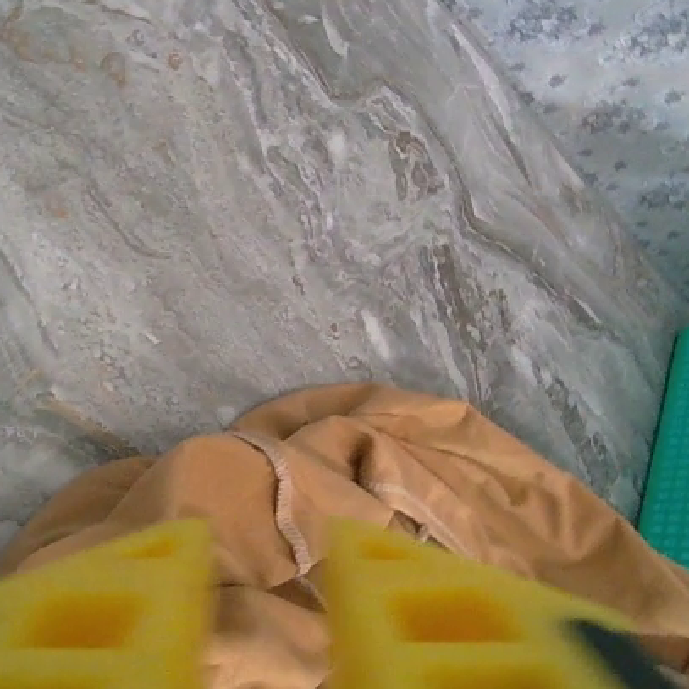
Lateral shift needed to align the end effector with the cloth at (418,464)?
8.2 centimeters to the right.

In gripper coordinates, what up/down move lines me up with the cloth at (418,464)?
15.4 centimeters down.

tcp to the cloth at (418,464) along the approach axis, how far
20.9 centimeters.

